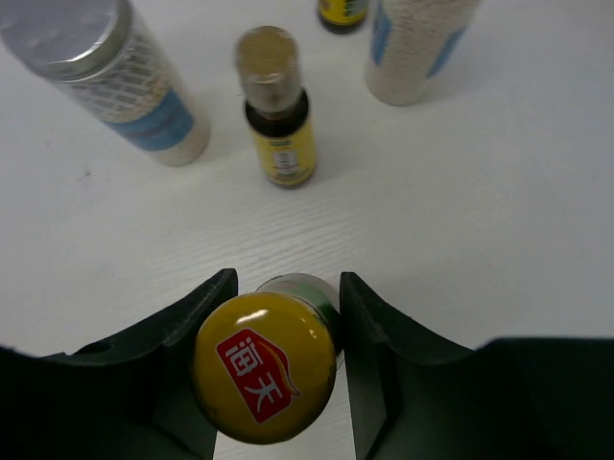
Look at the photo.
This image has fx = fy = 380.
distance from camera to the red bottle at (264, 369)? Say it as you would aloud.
Eight centimetres

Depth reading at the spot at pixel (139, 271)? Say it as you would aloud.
Thirty centimetres

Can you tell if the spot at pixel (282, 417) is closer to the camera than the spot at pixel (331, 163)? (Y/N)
Y

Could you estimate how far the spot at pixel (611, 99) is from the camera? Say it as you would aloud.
Thirty-one centimetres

